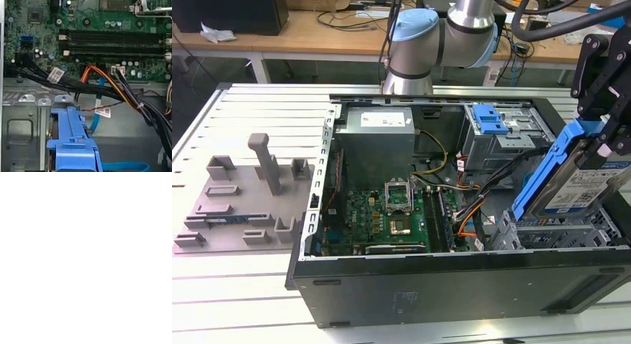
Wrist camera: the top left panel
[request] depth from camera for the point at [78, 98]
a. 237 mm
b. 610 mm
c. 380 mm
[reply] c.
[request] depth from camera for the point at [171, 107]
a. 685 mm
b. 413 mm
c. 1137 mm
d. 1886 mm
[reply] b.
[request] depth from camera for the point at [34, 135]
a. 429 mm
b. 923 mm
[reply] a.
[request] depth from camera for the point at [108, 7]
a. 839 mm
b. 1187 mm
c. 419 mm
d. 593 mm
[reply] c.
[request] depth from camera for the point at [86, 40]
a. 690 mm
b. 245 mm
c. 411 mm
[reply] c.
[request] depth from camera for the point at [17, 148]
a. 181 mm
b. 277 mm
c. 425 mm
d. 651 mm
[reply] c.
